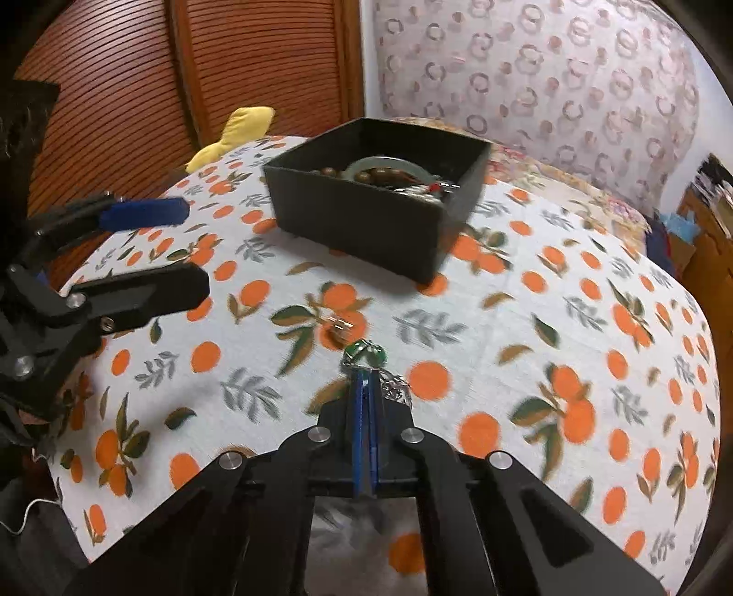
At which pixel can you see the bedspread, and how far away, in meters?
[504,329], 0.146 meters

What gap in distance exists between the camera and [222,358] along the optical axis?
0.470 feet

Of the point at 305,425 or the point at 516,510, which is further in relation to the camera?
the point at 305,425

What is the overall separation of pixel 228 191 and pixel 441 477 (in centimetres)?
31.8

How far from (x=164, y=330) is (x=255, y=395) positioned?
3.58 inches

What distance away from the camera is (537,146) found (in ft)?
4.60

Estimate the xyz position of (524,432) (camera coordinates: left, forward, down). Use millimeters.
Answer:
(-76, 110, 59)

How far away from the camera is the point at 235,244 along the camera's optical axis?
205 mm

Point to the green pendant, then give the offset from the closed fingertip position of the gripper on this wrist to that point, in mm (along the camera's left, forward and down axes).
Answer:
(365, 352), offset (1, 9, -15)

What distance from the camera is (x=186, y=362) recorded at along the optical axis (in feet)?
0.47

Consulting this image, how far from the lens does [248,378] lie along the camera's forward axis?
0.14m

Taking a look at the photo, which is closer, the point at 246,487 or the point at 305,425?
the point at 246,487

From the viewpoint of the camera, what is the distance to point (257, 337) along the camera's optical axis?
15.1 cm

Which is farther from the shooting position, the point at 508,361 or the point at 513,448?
the point at 508,361

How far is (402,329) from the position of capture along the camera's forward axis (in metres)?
0.15

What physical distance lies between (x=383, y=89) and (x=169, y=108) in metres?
1.79

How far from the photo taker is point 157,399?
127 millimetres

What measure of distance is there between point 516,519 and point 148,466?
168 millimetres

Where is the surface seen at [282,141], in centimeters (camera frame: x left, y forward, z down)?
(12.3, 35.9, -25.2)
